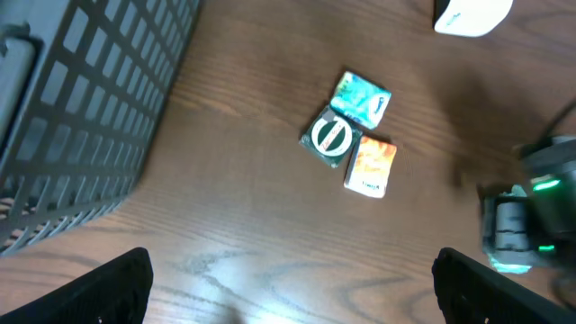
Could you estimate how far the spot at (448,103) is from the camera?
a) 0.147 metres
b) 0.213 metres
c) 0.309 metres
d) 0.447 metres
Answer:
d
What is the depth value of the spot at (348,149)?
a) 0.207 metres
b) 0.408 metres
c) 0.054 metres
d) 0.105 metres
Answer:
b
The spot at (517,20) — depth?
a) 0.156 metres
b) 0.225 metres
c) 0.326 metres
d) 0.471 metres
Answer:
d
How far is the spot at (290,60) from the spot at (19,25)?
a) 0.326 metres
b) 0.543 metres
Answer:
a
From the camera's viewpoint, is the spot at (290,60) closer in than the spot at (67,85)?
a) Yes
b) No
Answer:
b
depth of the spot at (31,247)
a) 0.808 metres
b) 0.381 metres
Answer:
b
